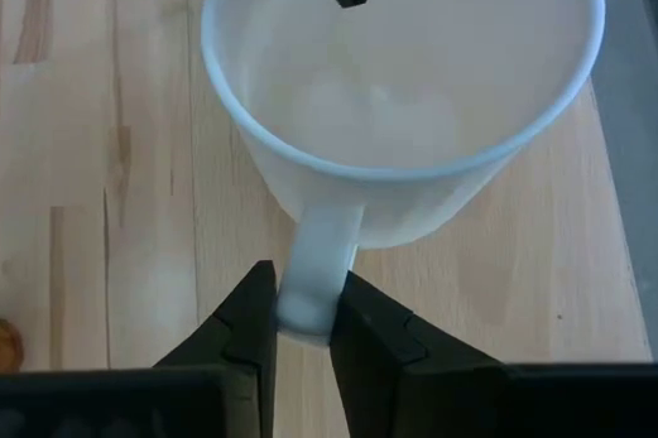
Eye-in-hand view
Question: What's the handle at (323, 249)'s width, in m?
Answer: Somewhere near 0.013 m.

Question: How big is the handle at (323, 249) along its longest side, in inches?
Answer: 1.2 in.

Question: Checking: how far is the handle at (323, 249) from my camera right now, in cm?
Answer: That's 9.0 cm.

